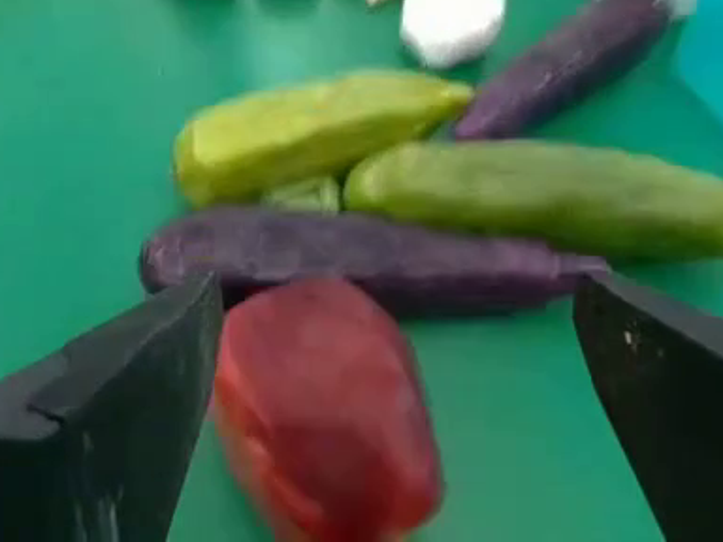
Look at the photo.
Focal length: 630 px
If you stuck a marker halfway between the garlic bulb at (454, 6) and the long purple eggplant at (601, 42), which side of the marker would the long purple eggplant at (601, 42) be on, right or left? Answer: Right
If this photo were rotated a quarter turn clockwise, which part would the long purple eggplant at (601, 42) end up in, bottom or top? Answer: Bottom
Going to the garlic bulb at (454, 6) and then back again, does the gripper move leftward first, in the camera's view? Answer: No
